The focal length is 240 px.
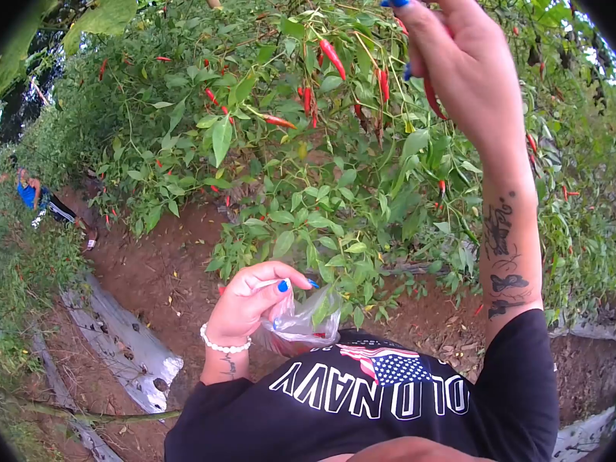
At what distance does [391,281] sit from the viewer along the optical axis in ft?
2.46

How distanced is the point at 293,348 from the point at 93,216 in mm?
3625

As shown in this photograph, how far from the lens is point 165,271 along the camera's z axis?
66.27 inches

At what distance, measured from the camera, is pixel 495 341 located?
17.9cm

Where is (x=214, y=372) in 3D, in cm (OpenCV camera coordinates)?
(-13.2, 19.6, 26.8)

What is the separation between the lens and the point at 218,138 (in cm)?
21.6

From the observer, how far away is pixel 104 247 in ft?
6.51

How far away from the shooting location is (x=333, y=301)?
1.088 ft

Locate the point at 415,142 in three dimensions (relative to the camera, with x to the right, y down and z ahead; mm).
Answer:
(111, -93, 215)

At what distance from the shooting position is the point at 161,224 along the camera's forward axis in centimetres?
183.7

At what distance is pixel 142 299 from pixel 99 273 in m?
0.73

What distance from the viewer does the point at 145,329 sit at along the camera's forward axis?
1309mm

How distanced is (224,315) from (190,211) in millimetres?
1780

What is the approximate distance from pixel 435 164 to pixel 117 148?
0.63 m

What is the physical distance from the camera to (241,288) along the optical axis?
0.23m

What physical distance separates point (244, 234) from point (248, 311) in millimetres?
295

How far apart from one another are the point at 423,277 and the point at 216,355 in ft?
4.41

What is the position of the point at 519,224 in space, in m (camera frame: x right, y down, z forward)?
(0.153, -0.008, 0.119)
